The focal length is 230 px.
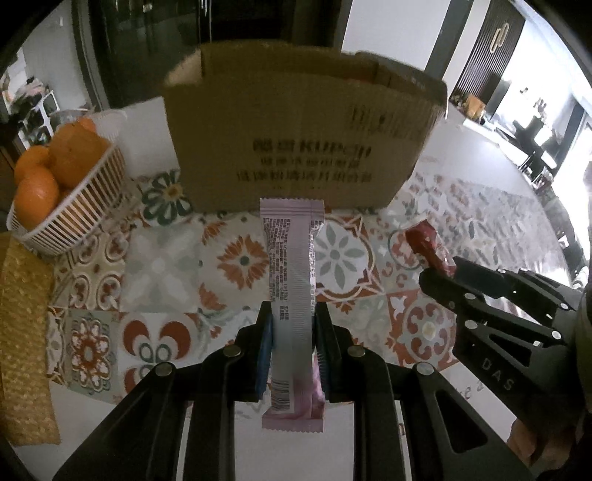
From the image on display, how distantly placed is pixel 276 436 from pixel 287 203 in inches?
7.34

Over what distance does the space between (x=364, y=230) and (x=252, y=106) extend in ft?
0.59

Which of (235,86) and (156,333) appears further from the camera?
(156,333)

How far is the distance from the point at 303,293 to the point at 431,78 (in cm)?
79.4

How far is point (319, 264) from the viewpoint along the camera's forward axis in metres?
0.23

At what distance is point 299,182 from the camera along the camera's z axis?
211mm

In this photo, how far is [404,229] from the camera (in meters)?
0.26

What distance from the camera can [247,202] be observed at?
22.8 centimetres

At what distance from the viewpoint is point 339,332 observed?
0.09 metres

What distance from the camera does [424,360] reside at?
0.19 meters

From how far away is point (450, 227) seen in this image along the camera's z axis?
0.909 ft

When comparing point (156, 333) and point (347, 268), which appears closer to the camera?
point (156, 333)

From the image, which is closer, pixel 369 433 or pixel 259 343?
pixel 369 433

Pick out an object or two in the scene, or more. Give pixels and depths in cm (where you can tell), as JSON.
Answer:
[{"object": "yellow woven mat", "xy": [22, 333]}, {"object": "long lilac snack packet", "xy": [292, 259], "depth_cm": 11.0}, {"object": "patterned tablecloth", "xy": [159, 266], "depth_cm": 20.5}, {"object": "brown cardboard box", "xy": [296, 130], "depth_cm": 15.6}, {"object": "red candy", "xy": [426, 241], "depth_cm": 13.9}]

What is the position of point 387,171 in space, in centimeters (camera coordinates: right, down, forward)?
(9.4, -8.0, 20.4)

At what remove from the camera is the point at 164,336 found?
175 mm

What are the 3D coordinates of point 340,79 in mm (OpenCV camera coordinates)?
(32, -116, 119)

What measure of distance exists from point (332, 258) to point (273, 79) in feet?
0.57
